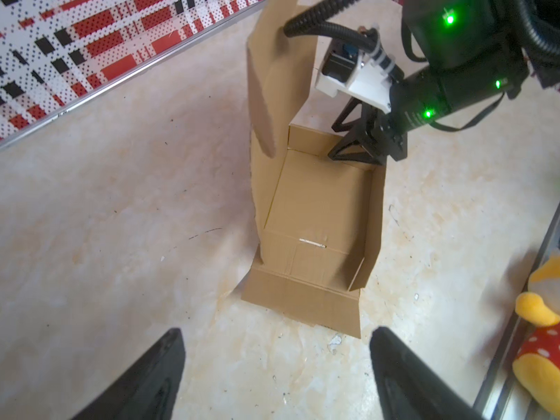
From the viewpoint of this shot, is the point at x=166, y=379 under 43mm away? no
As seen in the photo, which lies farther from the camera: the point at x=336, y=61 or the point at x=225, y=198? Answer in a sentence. Depth comparison of the point at x=336, y=61 and the point at x=225, y=198: the farther is the point at x=225, y=198.
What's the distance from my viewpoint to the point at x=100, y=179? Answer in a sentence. The range from the camera to the point at x=100, y=179 is 364mm.
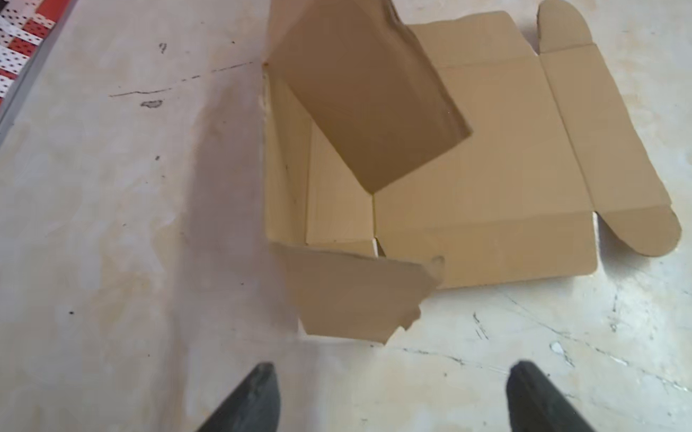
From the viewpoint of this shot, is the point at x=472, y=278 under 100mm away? no
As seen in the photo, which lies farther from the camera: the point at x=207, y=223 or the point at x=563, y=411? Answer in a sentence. Depth comparison of the point at x=207, y=223 and the point at x=563, y=411: the farther is the point at x=207, y=223.
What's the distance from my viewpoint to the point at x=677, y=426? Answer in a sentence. The range from the camera to the point at x=677, y=426 is 176mm.
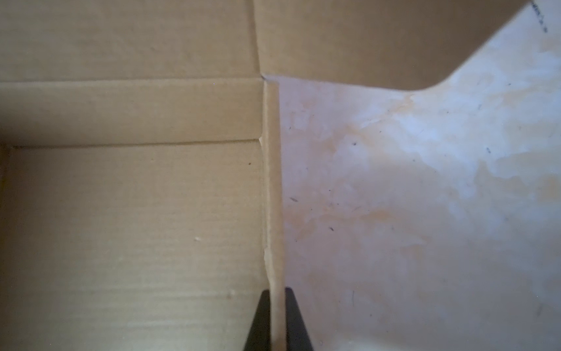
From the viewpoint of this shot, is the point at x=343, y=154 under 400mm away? yes
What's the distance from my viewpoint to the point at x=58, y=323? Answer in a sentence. The range from the camera to the point at x=58, y=323 is 107mm.
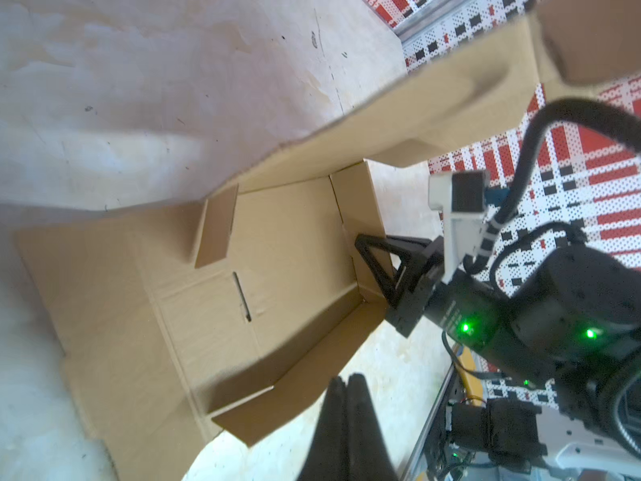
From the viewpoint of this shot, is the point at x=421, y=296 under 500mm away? yes
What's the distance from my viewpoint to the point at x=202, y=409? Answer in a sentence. The range from the camera to the point at x=202, y=409 is 191mm.
